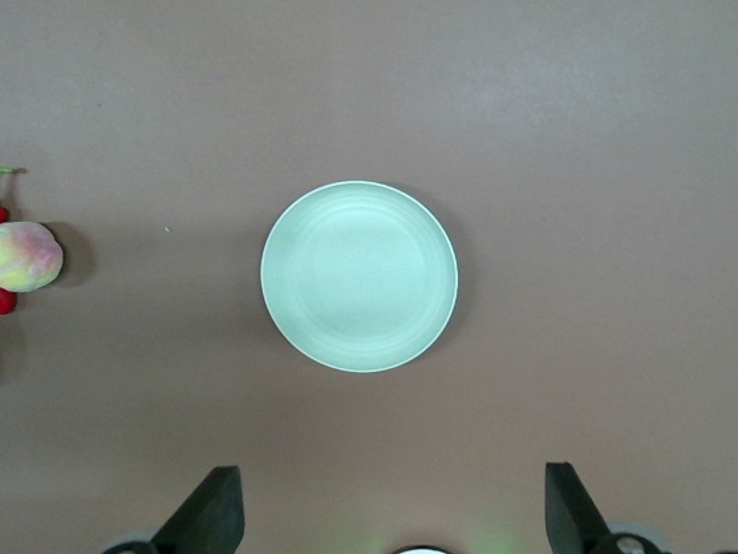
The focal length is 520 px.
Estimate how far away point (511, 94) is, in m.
0.557
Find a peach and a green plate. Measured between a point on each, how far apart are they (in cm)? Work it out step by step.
Peach: pixel (27, 258), depth ≈ 55.3 cm
Green plate: pixel (360, 277), depth ≈ 60.5 cm
Gap in the image plane ≈ 35.7 cm
Depth gap = 60.5 - 55.3 = 5.2 cm
Distance = sqrt(gap in the image plane^2 + depth gap^2) = sqrt(35.7^2 + 5.2^2) = 36.1 cm
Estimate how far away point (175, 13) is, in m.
0.543
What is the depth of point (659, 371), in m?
0.636
